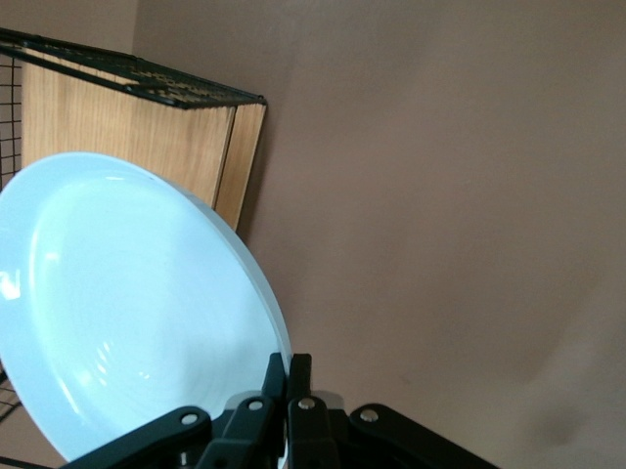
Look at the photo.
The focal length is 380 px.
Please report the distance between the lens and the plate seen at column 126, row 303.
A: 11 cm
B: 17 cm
B
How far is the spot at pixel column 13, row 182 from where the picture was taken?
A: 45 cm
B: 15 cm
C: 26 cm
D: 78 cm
B
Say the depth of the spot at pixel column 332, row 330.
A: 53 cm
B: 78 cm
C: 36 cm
A
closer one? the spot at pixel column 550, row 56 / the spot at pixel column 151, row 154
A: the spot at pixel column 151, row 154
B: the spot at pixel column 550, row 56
A
